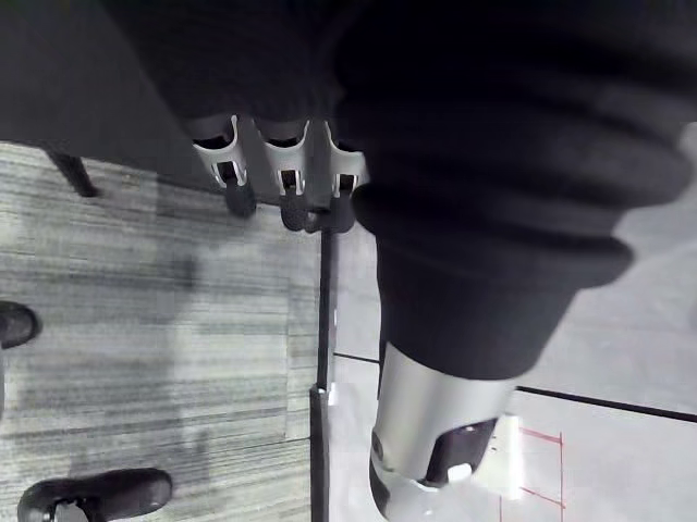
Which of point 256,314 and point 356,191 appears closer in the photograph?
point 356,191

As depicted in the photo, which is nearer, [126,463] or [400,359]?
[400,359]

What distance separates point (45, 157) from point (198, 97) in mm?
637

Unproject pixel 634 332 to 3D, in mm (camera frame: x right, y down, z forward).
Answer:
(231, 50, 271)

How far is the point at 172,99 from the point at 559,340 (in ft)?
1.188

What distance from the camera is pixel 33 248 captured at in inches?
19.10

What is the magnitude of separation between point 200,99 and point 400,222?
0.058 meters

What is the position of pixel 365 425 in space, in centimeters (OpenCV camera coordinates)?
(1.6, 28.4, 60.3)

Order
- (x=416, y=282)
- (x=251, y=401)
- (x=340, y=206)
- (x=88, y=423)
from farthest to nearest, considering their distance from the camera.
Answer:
(x=251, y=401) → (x=88, y=423) → (x=340, y=206) → (x=416, y=282)

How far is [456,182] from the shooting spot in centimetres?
4.8

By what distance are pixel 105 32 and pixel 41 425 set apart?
23.53 inches

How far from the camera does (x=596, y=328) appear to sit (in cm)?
29.6

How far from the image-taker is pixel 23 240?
1.578 ft

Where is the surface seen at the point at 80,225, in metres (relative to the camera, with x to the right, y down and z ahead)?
(-0.434, -0.072, 0.517)

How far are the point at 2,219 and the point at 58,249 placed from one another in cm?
7.9

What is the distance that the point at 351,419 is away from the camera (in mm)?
641

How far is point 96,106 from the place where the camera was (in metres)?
0.161

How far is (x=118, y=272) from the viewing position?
53.5 centimetres

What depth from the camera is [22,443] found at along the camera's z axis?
459 mm

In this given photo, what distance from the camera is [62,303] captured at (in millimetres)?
495

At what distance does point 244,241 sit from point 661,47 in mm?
647

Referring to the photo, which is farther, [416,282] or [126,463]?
[126,463]

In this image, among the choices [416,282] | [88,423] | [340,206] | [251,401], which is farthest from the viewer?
[251,401]
